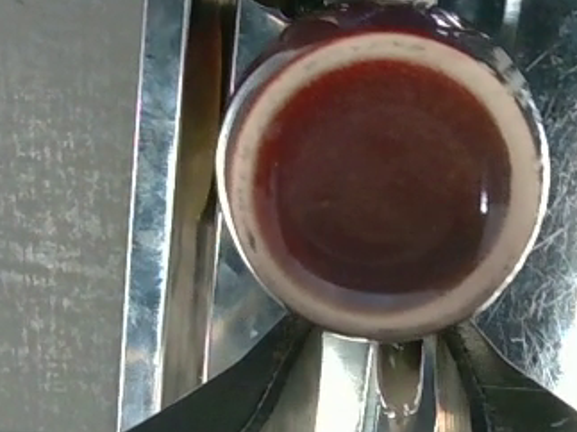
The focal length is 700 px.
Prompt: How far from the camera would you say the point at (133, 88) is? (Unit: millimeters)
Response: 181 mm

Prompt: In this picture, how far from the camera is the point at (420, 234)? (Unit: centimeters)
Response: 9.3 cm

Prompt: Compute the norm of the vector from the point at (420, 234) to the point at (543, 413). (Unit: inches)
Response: 1.1 in

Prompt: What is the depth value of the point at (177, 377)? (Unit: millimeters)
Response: 189 mm

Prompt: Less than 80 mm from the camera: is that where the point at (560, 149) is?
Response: no

